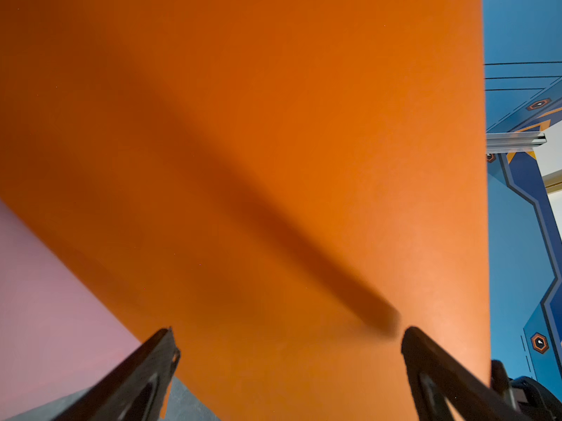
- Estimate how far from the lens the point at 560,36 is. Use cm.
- approx. 39 cm
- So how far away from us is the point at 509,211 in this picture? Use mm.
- approx. 668 mm
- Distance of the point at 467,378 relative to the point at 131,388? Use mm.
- approx. 98 mm
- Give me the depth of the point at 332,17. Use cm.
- approx. 7 cm
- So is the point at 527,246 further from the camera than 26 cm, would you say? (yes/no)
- yes
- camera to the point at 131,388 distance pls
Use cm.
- approx. 7 cm
